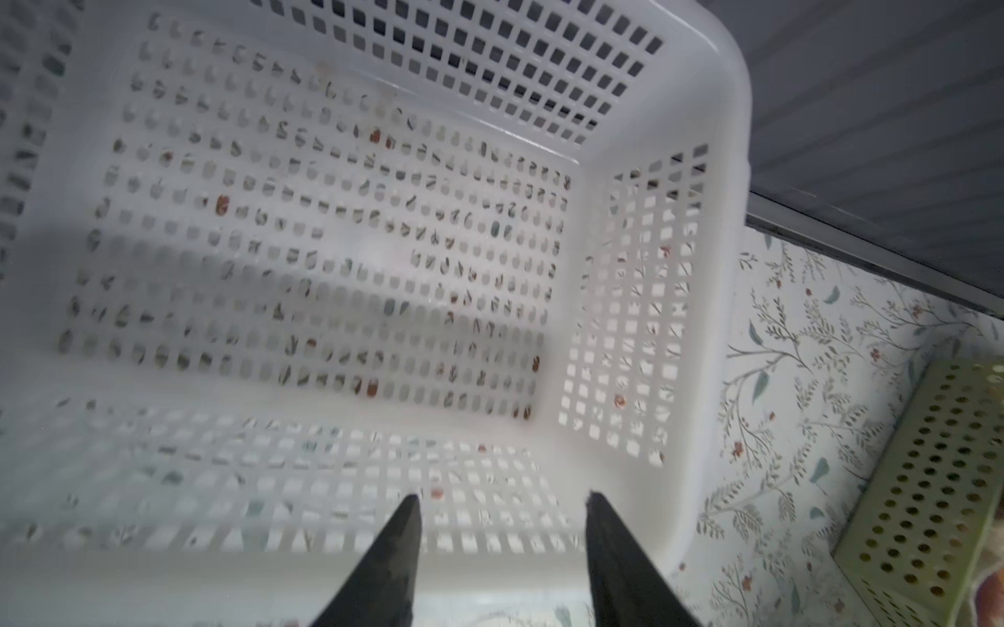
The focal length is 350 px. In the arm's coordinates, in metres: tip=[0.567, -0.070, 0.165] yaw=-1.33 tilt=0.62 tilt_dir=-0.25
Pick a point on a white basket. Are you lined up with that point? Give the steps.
White basket: at (371, 238)
Going straight down, the gripper lands at: (428, 414)
Offset right in the picture: about -0.038 m
Offset up in the picture: about 0.103 m
Picture right, in the arm's axes = (cos(yaw), sin(yaw)) = (cos(-1.33), sin(-1.33)) = (0.238, -0.971)
Picture up, in the arm's axes = (-sin(yaw), cos(yaw)) = (0.971, 0.238)
Move = offset right * picture right + offset up * picture up = -0.038 * (0.238, -0.971) + 0.103 * (0.971, 0.238) = (0.091, 0.061) m
New position = tip + move = (0.567, -0.070) + (0.091, 0.061) = (0.658, -0.009) m
Distance to move = sqrt(0.091^2 + 0.061^2) = 0.110 m
Lined up (within 0.02 m)? 0.110 >= 0.02, so no
